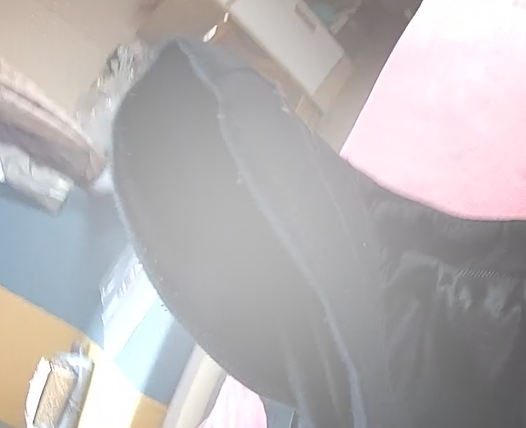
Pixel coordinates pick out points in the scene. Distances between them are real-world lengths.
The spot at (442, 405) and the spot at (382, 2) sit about 63.6 in from each other.
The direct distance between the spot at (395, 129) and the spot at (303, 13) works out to 49.0 in.
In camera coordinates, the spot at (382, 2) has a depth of 55.1 in.
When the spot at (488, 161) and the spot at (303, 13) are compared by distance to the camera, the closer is the spot at (488, 161).
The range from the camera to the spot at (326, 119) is 55.7 in.
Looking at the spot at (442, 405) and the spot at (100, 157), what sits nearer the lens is the spot at (442, 405).
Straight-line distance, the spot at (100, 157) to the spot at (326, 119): 30.8 in.
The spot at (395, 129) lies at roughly 13.4 in from the camera.
